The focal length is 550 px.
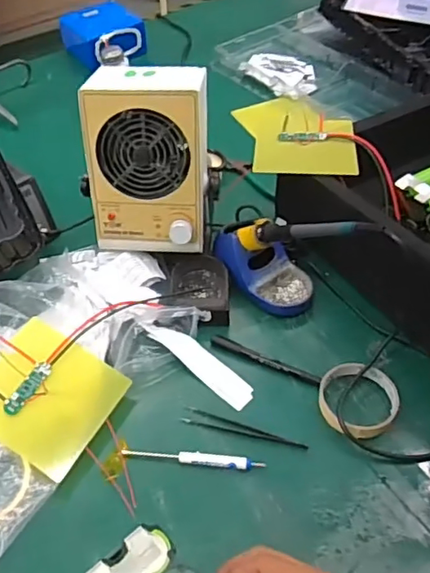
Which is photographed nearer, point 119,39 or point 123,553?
point 123,553

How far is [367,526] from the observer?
0.521 meters

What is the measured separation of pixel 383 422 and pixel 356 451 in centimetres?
4.5

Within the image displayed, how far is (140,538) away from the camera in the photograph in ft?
1.252

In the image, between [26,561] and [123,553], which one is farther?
[26,561]

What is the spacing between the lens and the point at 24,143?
973 mm

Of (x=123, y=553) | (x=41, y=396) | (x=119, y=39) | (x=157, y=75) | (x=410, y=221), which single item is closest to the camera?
(x=123, y=553)

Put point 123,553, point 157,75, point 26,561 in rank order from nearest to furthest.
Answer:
point 123,553, point 26,561, point 157,75

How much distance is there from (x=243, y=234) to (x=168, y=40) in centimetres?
67.6

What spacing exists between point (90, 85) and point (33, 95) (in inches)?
19.55

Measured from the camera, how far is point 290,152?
71.9 cm

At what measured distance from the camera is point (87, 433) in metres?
0.563

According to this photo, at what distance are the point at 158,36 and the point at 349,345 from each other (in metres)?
0.832

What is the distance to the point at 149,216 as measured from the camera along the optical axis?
0.682 m

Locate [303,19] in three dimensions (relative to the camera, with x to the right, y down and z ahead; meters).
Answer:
(0.189, -0.583, 1.193)

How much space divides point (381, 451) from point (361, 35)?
782 mm

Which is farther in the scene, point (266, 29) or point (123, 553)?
point (266, 29)

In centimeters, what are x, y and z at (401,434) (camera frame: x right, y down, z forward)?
(19.1, 15.4, 58.9)

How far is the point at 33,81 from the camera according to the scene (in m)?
1.060

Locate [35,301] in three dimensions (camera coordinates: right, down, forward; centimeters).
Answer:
(-21.3, 1.7, 62.9)

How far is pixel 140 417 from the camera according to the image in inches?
23.49

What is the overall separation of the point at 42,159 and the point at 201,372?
1.821ft

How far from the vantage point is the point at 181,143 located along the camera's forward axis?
62.7 cm
